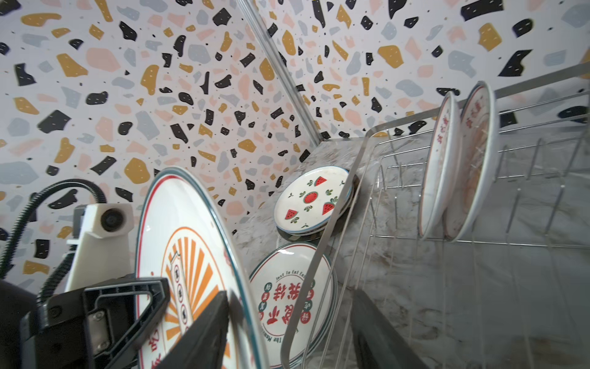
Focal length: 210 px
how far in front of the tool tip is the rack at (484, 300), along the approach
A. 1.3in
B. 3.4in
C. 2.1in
B.
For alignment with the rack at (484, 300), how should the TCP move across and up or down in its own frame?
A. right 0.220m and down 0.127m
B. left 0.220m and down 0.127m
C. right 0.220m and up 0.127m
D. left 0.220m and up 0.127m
A.
